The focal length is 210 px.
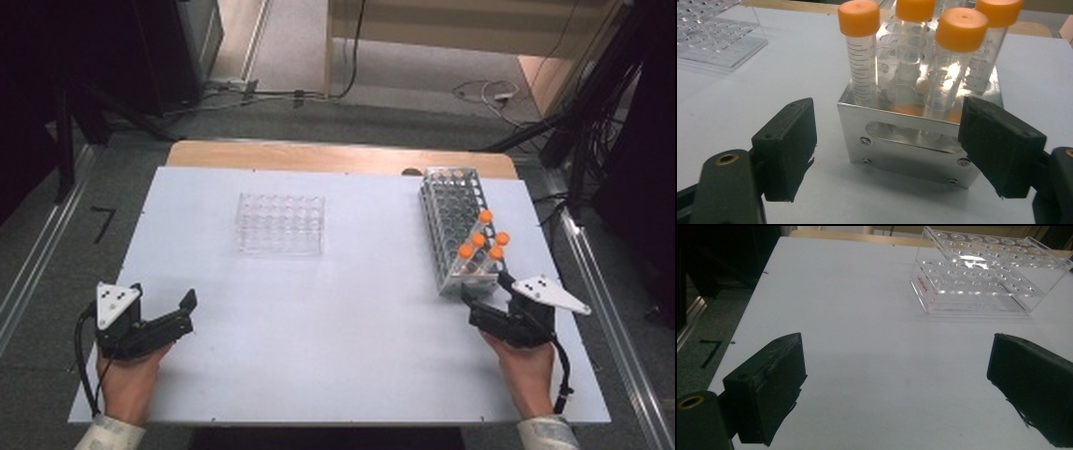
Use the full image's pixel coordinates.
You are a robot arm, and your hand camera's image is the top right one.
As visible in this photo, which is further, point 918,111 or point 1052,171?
point 918,111

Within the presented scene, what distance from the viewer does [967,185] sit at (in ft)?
0.541

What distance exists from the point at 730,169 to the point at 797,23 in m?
0.384

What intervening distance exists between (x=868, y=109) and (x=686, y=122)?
223mm

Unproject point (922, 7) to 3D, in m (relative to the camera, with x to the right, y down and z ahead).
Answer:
(0.024, -0.053, 0.107)

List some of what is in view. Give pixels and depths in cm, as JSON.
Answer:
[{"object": "capped tubes", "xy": [862, 50], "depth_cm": 11.4}]

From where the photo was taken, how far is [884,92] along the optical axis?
0.140m

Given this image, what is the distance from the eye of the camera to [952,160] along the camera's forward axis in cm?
14.5

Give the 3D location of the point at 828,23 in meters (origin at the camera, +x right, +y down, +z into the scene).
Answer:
(-0.083, -0.160, 0.379)

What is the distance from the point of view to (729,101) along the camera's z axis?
24.6 cm

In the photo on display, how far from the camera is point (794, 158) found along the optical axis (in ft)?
0.254

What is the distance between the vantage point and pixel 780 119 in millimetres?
80

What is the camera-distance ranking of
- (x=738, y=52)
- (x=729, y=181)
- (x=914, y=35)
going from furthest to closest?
(x=738, y=52) → (x=914, y=35) → (x=729, y=181)

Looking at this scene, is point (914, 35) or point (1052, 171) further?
point (914, 35)

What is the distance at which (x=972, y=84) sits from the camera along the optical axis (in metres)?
0.137

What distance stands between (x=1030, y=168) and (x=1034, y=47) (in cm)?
32.2

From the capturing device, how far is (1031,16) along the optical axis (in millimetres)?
1882

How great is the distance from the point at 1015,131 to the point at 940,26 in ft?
0.173
